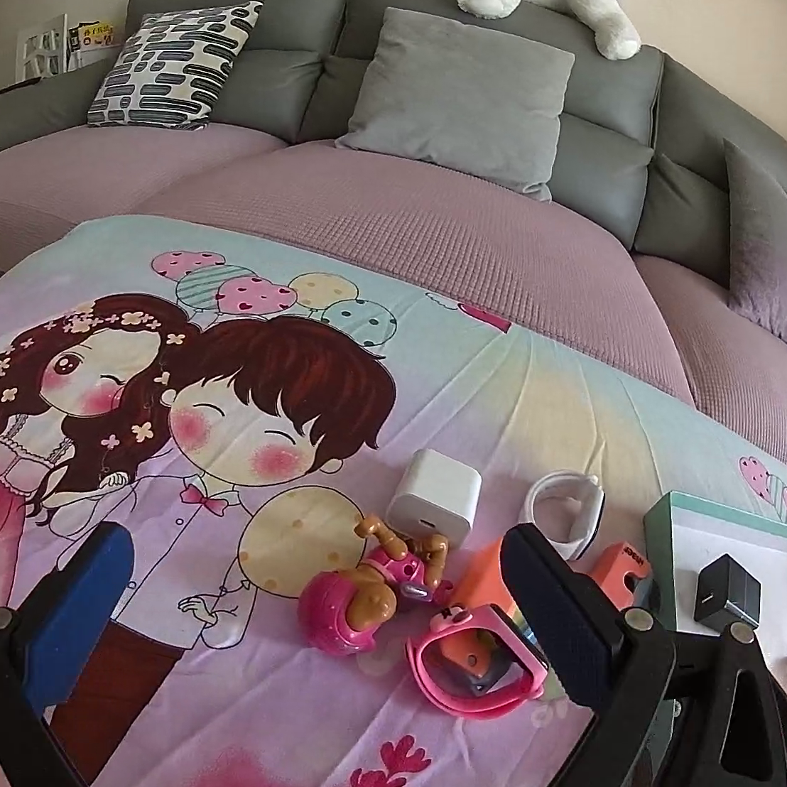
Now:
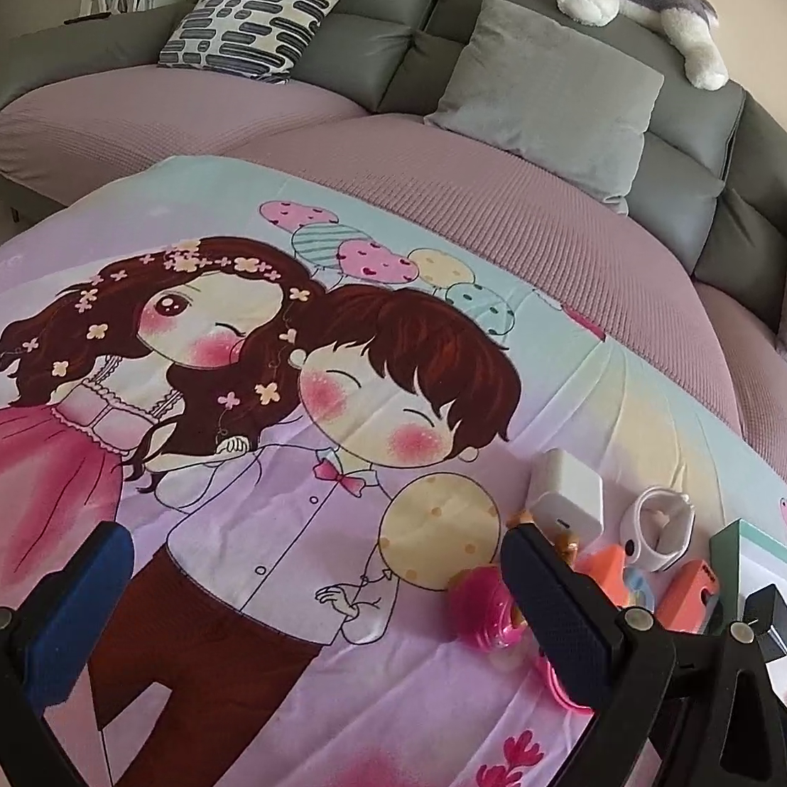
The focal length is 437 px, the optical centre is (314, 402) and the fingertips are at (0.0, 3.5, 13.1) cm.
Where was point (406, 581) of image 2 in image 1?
[264, 590]
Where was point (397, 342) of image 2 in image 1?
[264, 368]
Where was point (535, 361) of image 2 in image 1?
[417, 363]
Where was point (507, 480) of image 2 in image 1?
[374, 487]
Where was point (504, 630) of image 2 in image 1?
[348, 634]
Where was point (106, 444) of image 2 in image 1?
[14, 489]
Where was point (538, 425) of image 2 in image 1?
[414, 428]
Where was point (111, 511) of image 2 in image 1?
[15, 542]
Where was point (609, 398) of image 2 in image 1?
[506, 388]
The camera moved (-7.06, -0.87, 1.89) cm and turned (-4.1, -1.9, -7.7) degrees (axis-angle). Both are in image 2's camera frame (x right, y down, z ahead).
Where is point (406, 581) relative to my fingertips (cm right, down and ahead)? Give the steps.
Same point in image 1: (264, 590)
Lens distortion: too large to triangulate
Depth by eye ≈ 18.5 cm
Right of the camera ≈ 4.2 cm
Down from the camera ≈ 8.2 cm
Offset = (right, down, depth) - fingertips = (4.2, 8.2, 18.5) - (0.0, 3.5, 13.1) = (4.2, 4.7, 5.4) cm
Between the fingers? no
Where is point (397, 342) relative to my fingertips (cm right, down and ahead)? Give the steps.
Same point in image 1: (264, 368)
Lens distortion: small
Corrected for the turn = (264, 368) rotated by (4.1, 1.9, 7.7) degrees = (285, 331)
Parallax in x = 285 - 397 = -112 px
Pixels from centre = 285 - 314 = -29 px
Depth = (focal length * move right - pixels from centre * move ahead) / parallax = (437 * (-7.06) - (-29) * 1.89) / (-112) = (-3085.22 - (-54.81)) / (-112) = -3030.41 / (-112) = 27.1 cm
Right of the camera ≈ 5.3 cm
Down from the camera ≈ -3.8 cm
Offset = (right, down, depth) - fingertips = (5.3, -3.8, 27.1) - (0.0, 3.5, 13.1) = (5.3, -7.3, 14.0) cm
Between the fingers? no
